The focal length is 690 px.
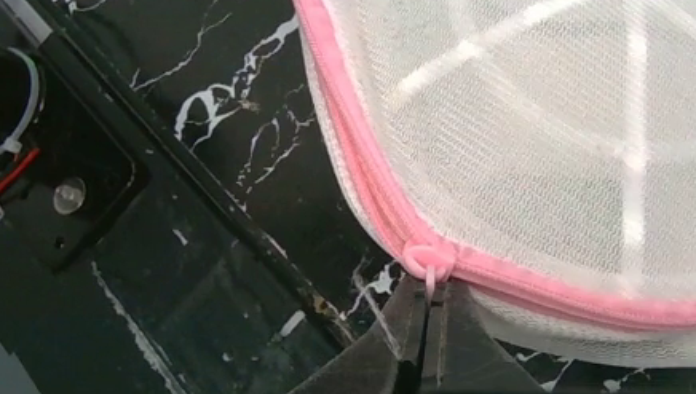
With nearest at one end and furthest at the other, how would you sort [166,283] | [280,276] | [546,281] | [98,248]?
[546,281] < [280,276] < [166,283] < [98,248]

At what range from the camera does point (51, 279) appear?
371 millimetres

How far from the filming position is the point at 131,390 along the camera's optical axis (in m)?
0.330

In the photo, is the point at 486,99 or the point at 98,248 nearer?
the point at 486,99

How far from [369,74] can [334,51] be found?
0.010 m

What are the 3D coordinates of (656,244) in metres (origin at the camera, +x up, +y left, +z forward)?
(-0.010, -0.062, 0.131)

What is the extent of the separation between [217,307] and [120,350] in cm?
5.2

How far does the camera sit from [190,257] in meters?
0.340

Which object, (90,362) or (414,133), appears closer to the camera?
(414,133)

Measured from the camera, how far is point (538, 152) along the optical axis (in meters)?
0.139

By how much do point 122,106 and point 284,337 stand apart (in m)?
0.163

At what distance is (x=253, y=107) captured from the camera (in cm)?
34.5

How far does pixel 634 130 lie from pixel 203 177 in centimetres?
24.7

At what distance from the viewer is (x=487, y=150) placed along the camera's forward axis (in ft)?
0.465

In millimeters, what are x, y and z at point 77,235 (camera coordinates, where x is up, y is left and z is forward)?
(-19, 130, 366)

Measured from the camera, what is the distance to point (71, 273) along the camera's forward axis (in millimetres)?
367

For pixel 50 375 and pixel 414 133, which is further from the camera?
pixel 50 375

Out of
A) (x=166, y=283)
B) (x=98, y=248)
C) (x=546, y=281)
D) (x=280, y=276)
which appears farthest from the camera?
(x=98, y=248)

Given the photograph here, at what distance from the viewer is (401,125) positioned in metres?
0.148

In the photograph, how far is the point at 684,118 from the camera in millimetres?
133

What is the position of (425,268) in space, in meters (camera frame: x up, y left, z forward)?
(-0.014, -0.016, 0.136)

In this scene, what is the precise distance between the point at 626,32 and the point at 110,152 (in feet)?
0.958

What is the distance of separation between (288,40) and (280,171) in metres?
0.067
